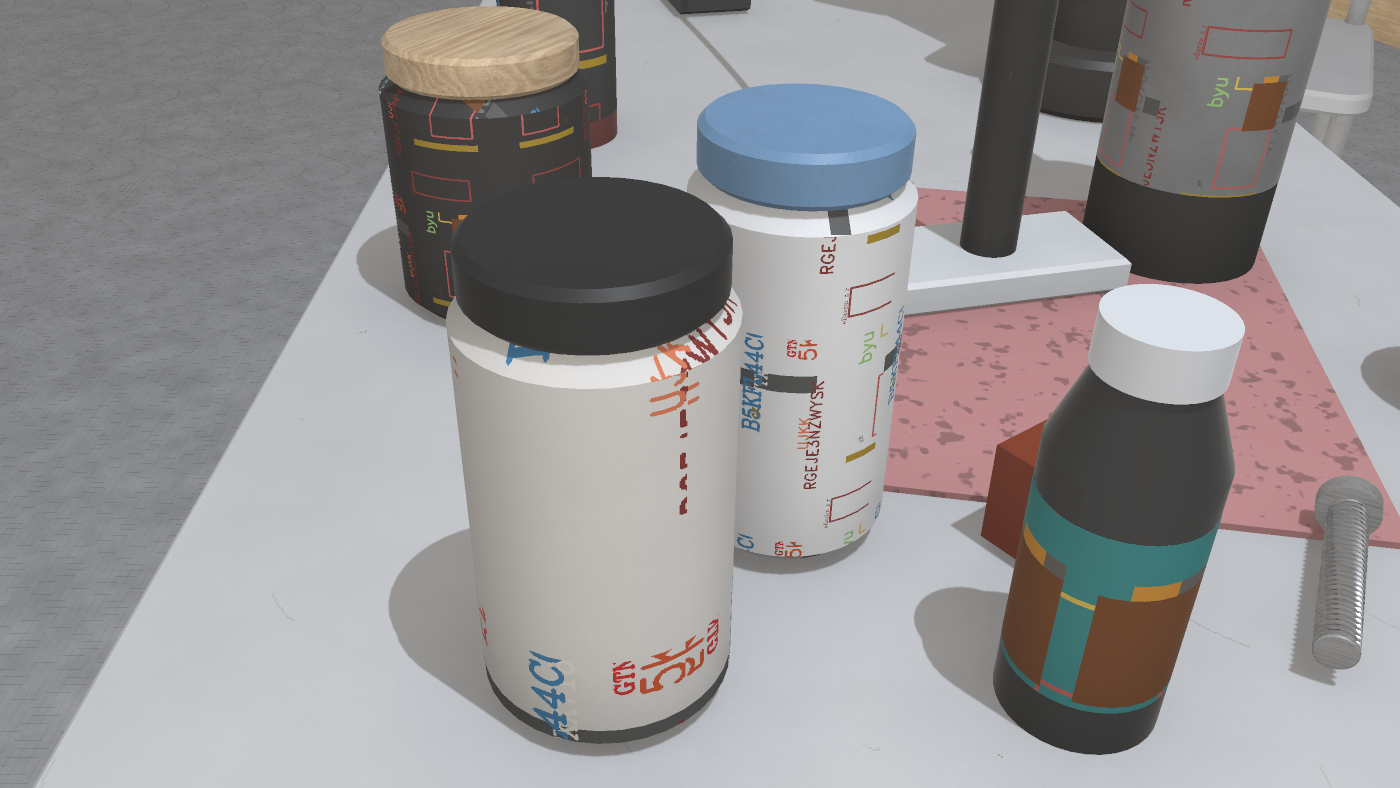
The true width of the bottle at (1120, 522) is 4.1 cm.
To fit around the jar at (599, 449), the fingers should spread 6.1 cm.
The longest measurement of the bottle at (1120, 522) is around 11.9 cm.
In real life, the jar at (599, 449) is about 13.7 cm long.
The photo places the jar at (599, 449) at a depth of 24.7 cm.
